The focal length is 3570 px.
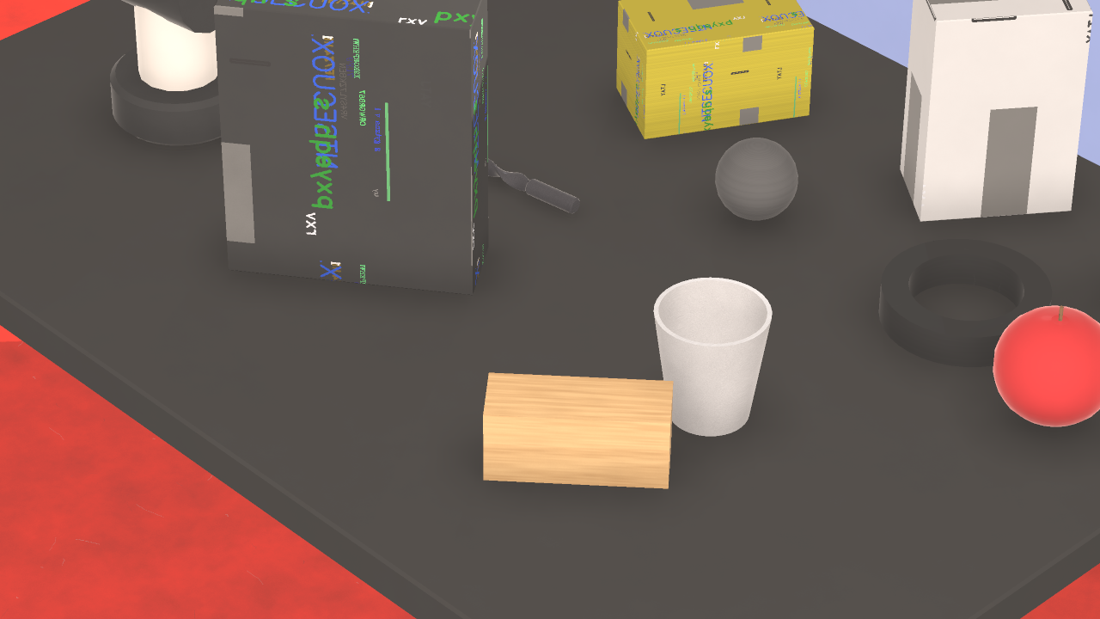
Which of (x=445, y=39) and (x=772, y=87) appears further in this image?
(x=772, y=87)

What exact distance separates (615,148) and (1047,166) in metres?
0.306

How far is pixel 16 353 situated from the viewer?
11.305 feet

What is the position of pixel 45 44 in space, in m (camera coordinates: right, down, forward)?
(-0.372, -0.196, 2.635)

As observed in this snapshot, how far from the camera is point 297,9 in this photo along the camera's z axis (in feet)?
7.472

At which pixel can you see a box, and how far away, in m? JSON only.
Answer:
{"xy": [712, 63], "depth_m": 2.513}

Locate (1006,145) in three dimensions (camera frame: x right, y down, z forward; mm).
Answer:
(311, -111, 2425)

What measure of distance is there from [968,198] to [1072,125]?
3.41 inches

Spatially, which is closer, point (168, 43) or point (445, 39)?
point (445, 39)

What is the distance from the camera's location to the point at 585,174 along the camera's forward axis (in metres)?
2.498

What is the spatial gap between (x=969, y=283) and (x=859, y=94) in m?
0.244

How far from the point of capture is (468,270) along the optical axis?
2.367 meters

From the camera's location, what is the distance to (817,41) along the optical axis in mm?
2645

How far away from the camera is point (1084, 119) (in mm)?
2999

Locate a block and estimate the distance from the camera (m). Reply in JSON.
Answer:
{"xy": [577, 430], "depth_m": 2.191}

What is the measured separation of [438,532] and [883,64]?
628mm

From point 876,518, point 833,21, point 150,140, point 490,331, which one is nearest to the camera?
point 876,518

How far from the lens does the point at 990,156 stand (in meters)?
2.429

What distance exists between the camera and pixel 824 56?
2.629 m
